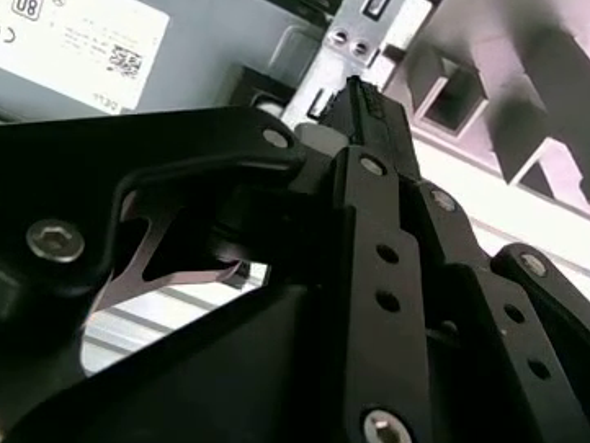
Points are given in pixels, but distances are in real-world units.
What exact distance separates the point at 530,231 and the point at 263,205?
35.9 cm

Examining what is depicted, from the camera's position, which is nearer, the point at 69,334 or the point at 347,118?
the point at 69,334

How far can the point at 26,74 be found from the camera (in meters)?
0.21

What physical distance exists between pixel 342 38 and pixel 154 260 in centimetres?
10.5

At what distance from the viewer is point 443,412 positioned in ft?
0.28

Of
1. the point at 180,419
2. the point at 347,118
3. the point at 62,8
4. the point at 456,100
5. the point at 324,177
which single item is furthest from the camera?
the point at 456,100

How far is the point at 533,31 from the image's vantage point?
0.34 meters

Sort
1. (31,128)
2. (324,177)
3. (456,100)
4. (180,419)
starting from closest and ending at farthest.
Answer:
(180,419), (31,128), (324,177), (456,100)

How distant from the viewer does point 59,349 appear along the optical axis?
8.0cm

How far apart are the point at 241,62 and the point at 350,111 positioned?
7.0cm

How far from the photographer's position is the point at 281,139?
0.12 m

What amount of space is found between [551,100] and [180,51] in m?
0.20

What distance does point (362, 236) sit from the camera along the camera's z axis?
0.10 meters

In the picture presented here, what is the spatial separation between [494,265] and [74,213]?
7.7 centimetres

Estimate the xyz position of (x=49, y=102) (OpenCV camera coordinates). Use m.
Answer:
(-0.083, -0.041, 0.220)

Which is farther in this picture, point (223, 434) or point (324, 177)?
point (324, 177)

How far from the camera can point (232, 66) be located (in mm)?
207

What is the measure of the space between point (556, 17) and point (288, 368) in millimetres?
321

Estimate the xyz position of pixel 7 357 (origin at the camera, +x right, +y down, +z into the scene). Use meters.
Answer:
(-0.033, 0.015, 0.076)

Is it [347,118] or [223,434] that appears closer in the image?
[223,434]

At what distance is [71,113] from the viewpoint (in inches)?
8.77

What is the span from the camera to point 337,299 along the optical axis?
8.4 centimetres

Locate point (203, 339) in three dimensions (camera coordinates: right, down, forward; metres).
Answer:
(-0.011, 0.014, 0.079)
